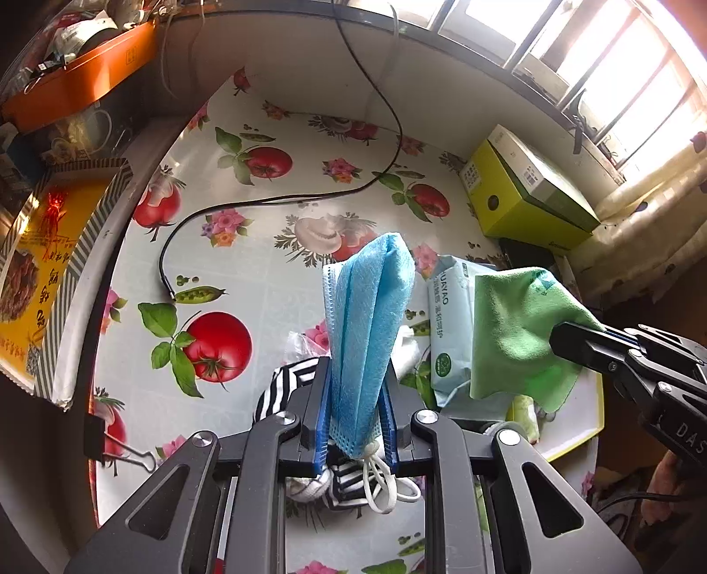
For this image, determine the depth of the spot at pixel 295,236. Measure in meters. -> 0.296m
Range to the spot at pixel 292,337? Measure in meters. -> 0.246m
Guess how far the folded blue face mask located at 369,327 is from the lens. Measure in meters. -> 0.091m
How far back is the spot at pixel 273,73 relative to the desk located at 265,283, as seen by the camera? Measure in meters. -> 0.044m
